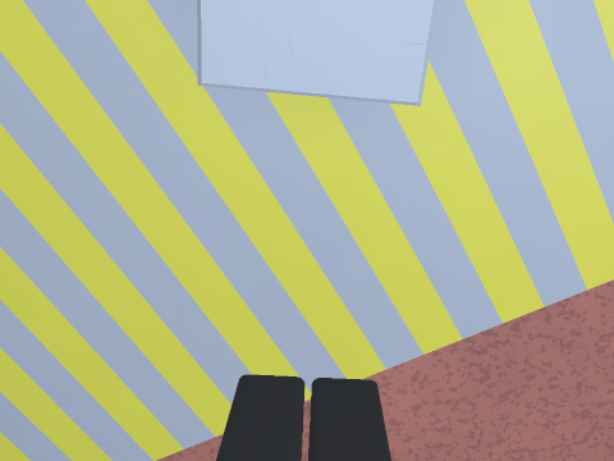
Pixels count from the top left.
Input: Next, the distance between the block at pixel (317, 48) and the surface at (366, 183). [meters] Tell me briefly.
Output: Around 0.079 m.
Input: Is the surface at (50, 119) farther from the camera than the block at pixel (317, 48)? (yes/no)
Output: Yes
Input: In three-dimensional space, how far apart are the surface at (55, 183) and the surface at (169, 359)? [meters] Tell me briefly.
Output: Around 0.083 m.
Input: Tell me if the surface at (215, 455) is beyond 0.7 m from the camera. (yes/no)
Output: No
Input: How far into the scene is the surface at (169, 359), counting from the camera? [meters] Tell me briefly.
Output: 0.262 m.
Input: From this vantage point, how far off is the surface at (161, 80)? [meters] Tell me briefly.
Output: 0.206 m from the camera.
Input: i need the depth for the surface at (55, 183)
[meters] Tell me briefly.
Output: Roughly 0.226 m from the viewpoint.
